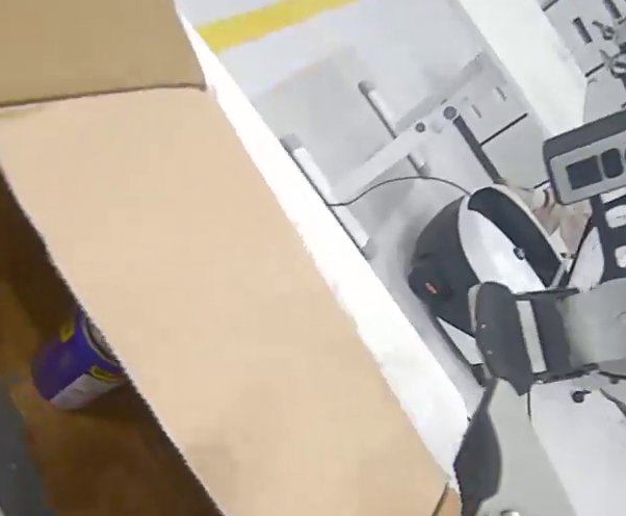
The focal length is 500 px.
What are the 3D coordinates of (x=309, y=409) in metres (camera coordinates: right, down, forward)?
(0.000, 0.061, 0.198)

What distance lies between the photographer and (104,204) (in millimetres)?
177

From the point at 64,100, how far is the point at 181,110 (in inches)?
2.16

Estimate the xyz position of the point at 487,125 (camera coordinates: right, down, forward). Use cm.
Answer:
(92.2, -69.5, 300.8)

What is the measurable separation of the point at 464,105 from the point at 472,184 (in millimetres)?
1332

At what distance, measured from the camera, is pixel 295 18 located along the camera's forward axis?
7.416 feet

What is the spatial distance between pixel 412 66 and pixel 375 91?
0.598 m

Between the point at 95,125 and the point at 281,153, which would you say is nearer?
the point at 95,125

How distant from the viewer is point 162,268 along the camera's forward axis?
0.598ft

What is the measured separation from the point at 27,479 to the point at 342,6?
9.194ft

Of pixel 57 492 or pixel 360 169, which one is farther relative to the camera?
pixel 360 169

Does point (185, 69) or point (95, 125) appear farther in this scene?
point (185, 69)

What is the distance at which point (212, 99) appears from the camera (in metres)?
0.248

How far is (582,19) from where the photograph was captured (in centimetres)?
253.7

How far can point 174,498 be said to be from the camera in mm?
290

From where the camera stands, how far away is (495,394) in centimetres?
11.5

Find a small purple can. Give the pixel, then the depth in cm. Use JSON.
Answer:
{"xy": [74, 362], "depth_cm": 22.5}

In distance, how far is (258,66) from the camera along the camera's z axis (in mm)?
1912
